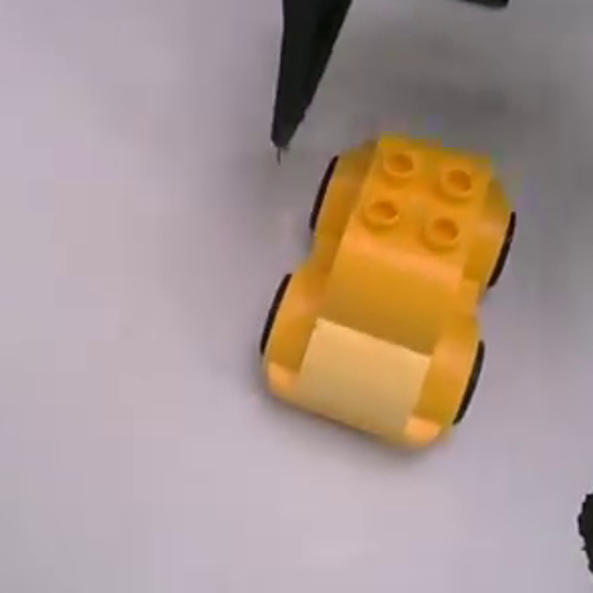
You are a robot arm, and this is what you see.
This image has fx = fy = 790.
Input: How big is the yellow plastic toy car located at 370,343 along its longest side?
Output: 80 mm
